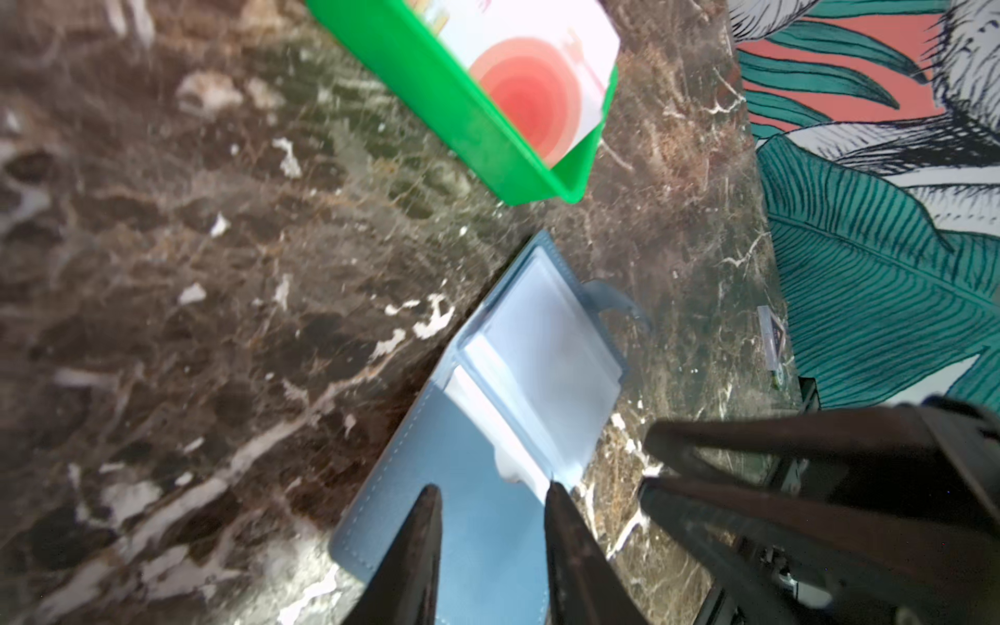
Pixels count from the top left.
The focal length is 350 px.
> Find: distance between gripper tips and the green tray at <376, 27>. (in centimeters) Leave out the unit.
14.5
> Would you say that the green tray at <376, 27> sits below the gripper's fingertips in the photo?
no
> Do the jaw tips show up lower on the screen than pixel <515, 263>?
yes
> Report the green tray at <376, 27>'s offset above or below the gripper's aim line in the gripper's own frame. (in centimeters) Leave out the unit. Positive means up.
11.3
